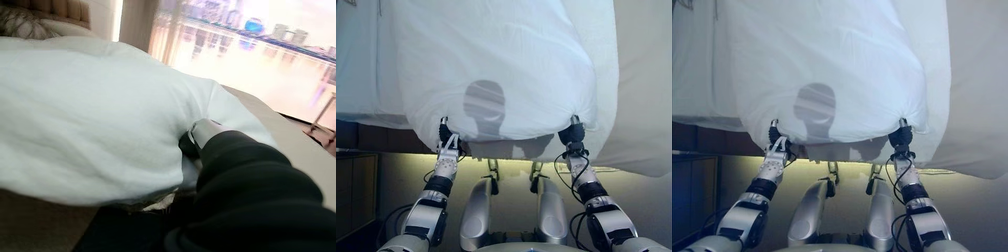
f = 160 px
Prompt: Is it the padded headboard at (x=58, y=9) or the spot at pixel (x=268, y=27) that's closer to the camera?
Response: padded headboard at (x=58, y=9)

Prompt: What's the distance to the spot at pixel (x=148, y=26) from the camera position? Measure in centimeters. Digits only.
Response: 256

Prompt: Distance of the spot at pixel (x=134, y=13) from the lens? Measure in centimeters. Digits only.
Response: 249

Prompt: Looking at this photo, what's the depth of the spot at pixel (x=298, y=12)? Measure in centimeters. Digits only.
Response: 205

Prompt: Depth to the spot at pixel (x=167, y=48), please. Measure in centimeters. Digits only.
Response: 274

